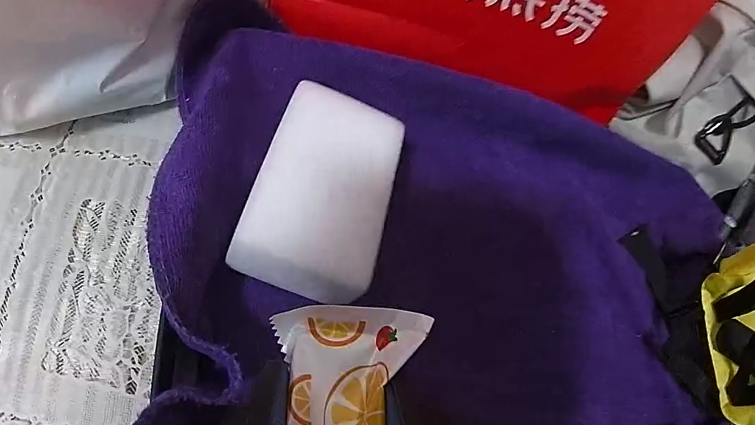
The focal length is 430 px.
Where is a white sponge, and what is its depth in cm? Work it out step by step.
Position in the image: (313, 218)
Edge pixels: (259, 170), (384, 220)
Apparent span = sqrt((384 - 259)^2 + (220 - 170)^2) = 135 px
Physical span: about 4.9 cm
Depth = focal length * physical span / apparent span = 430 * 4.9 / 135 = 15.6 cm
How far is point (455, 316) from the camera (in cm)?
18.2
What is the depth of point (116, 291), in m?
0.16
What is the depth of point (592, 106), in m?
0.22
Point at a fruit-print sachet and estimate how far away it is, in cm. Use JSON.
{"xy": [344, 354], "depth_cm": 12.5}
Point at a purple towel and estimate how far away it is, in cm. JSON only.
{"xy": [516, 199], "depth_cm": 21.8}
